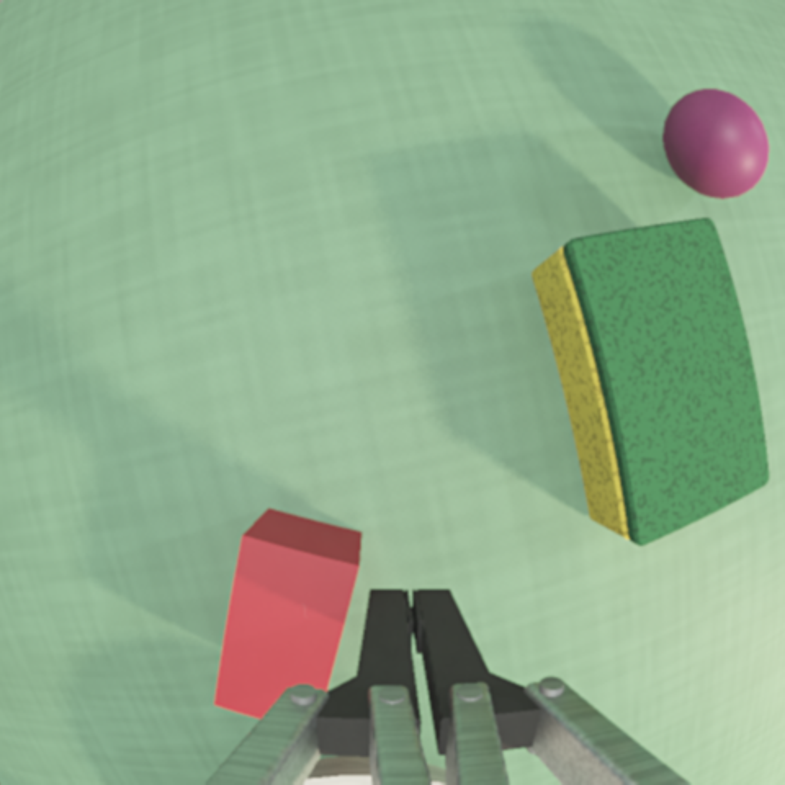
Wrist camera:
Query: Move the jaws to point at the ball seen at x=715, y=143: how far each way? Give it in millimeters. Format: JSON Count right and up as positive.
Result: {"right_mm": 103, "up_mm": 141}
Query: lateral offset of the sponge seen at x=654, y=375 from the gripper fingers? Give it in millimeters. Format: JSON Positive means right.
Result: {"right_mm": 66}
Query: For pointing straight at the sponge seen at x=654, y=375, is the needed shift up or down in the camera frame? Format: JSON
Result: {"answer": "up"}
Query: What is the two-direction offset between the gripper axis and the spot at pixel x=386, y=347? Give it in millimeters. Format: JSON Use signs: + is right and up.
Result: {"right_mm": -6, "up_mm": 72}
Query: Depth estimate for the block seen at x=285, y=609, please. Give it in millimeters. Format: JSON
Result: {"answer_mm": 113}
